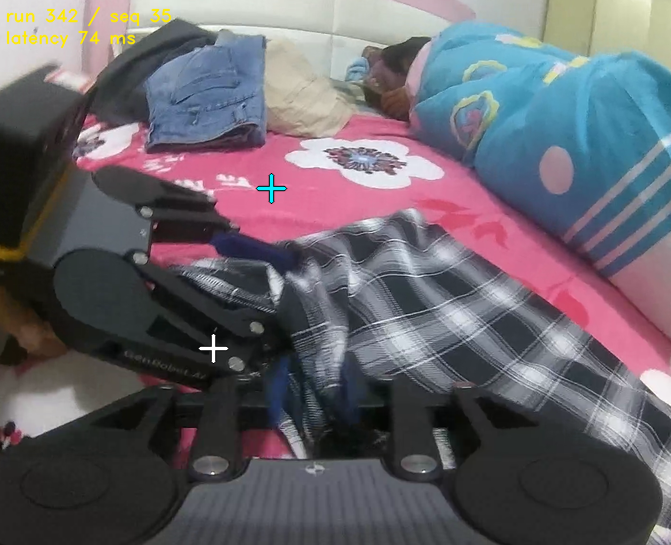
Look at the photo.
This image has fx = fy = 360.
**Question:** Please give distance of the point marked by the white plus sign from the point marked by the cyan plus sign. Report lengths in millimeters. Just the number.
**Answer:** 282

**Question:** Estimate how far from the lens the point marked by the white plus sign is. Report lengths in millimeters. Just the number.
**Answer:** 134

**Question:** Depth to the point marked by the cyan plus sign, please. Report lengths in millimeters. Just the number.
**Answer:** 386

